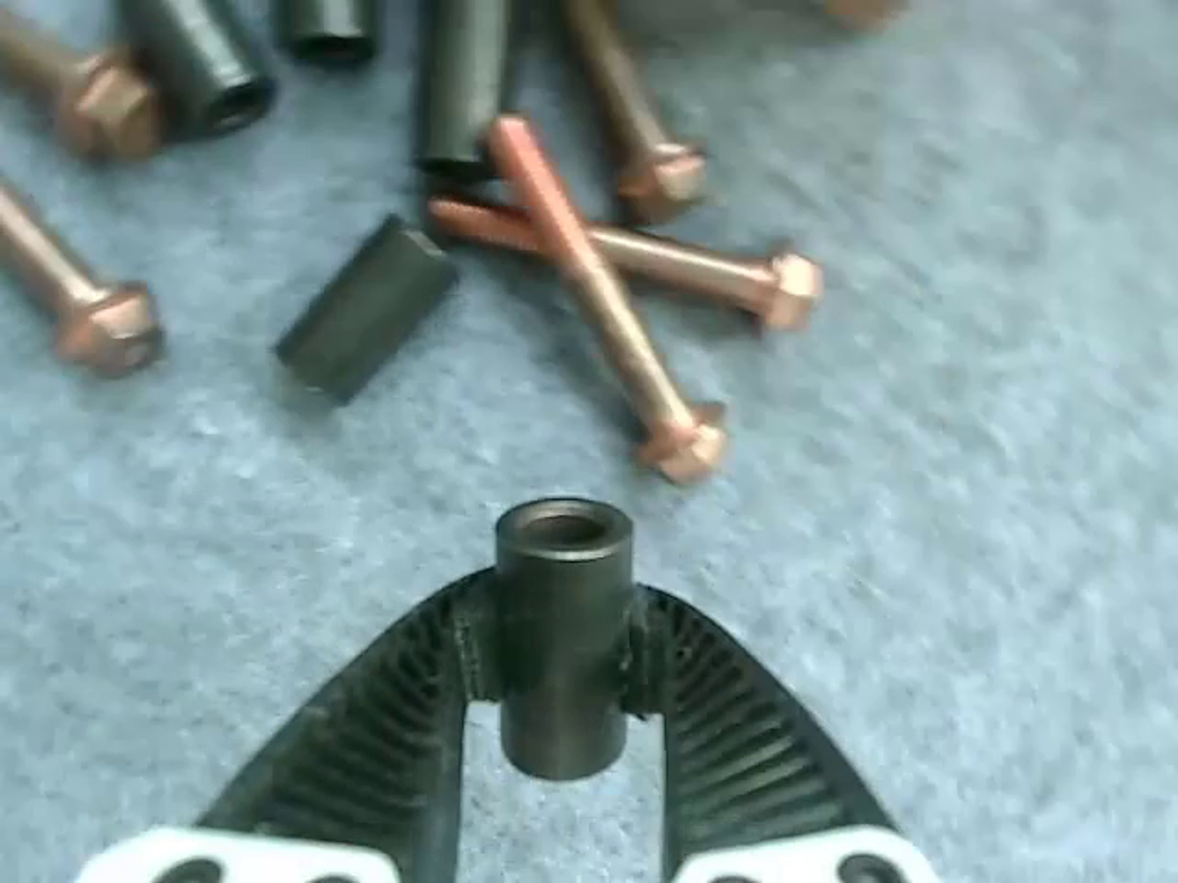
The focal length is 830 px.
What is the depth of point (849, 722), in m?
0.179
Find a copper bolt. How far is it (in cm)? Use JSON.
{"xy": [689, 440], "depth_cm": 15.6}
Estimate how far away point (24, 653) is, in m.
0.167
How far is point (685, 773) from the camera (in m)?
0.087
